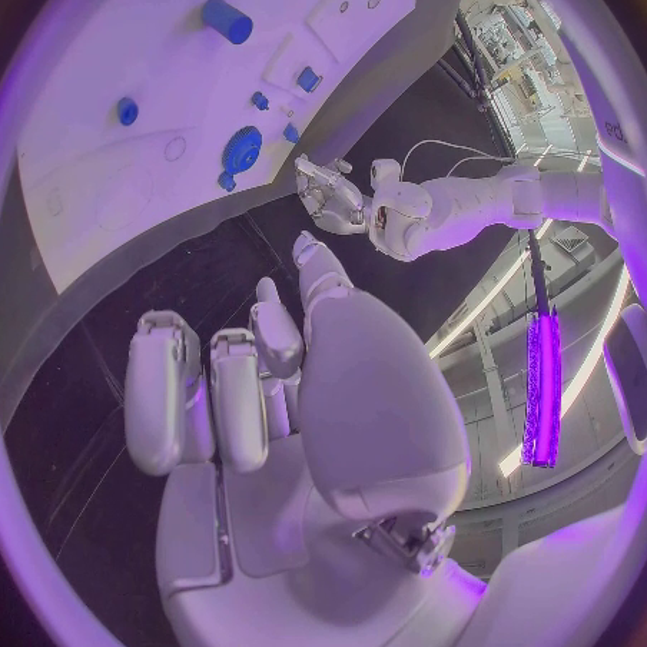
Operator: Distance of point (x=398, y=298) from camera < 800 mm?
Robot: no
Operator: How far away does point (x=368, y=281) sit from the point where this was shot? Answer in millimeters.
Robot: 1118
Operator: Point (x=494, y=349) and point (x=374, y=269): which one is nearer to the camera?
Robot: point (x=374, y=269)
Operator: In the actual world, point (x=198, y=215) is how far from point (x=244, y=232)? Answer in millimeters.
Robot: 584
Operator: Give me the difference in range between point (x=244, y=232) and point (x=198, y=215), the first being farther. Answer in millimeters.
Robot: 531
